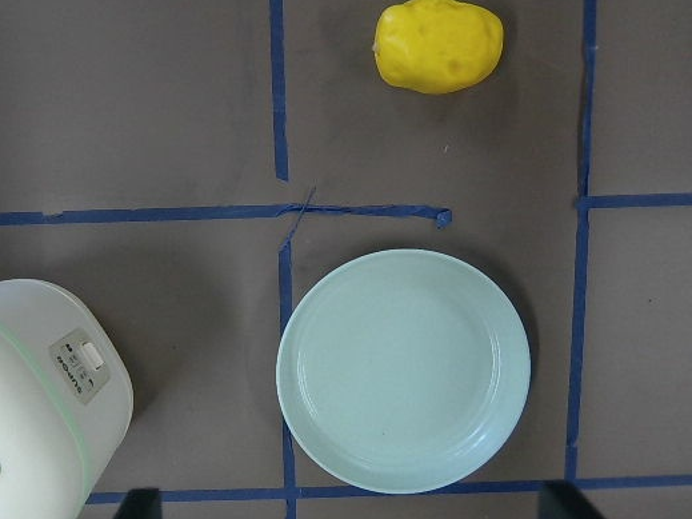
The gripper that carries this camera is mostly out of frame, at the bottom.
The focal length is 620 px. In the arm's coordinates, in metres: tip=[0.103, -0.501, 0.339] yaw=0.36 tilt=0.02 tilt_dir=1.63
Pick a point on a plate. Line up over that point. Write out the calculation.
Plate: pixel (406, 364)
Spot straight below the gripper: (314, 311)
Gap right in the image ≈ 0.074 m
Gap up in the image ≈ -0.048 m
Image right, in the arm's axes = (cos(yaw), sin(yaw)) = (cos(0.36), sin(0.36)) = (0.936, 0.352)
Image up, in the arm's axes = (-sin(yaw), cos(yaw)) = (-0.352, 0.936)
Move = gap right · image right + gap up · image up = 0.074 · (0.936, 0.352) + (-0.048) · (-0.352, 0.936) = (0.086, -0.019) m
Target = tip + move = (0.103, -0.501) + (0.086, -0.019) = (0.189, -0.520) m
Length of the move = √(0.086² + (-0.019)²) = 0.088 m
Lined up to begin with (within 0.02 m)? 0.088 ≥ 0.02, so no
